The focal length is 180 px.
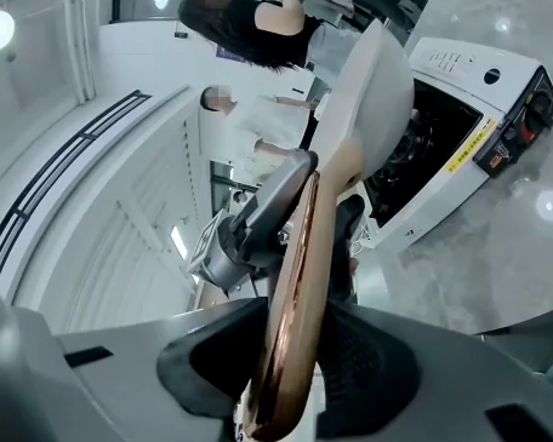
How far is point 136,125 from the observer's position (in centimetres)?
161.0

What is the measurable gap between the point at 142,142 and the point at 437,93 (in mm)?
2161

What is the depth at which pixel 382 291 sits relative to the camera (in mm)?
309

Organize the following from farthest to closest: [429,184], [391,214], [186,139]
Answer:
[186,139]
[391,214]
[429,184]

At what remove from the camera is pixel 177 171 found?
283.1 cm

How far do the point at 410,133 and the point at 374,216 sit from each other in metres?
0.142

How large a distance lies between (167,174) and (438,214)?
3129 mm

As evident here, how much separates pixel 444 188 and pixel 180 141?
323.7cm

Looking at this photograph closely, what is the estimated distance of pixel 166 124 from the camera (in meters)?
1.795

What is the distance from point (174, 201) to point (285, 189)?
338.2 centimetres

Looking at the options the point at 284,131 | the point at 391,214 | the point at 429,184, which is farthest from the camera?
the point at 284,131

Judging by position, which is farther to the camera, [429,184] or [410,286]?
[410,286]

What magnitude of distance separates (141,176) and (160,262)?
1.586m

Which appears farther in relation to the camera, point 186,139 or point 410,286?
point 186,139

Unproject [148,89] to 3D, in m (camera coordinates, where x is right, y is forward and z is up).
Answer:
(-2.019, 2.141, 1.997)

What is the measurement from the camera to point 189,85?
2.131 metres

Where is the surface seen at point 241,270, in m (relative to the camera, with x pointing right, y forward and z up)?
(-0.029, 0.148, -0.041)

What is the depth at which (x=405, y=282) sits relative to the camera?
10.31 inches

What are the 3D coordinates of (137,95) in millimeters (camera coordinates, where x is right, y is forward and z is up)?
(-2196, 2126, 1909)

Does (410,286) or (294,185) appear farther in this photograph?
(410,286)

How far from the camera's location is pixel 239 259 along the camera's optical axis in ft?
0.477

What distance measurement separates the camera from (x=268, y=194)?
137mm

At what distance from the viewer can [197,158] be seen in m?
3.080
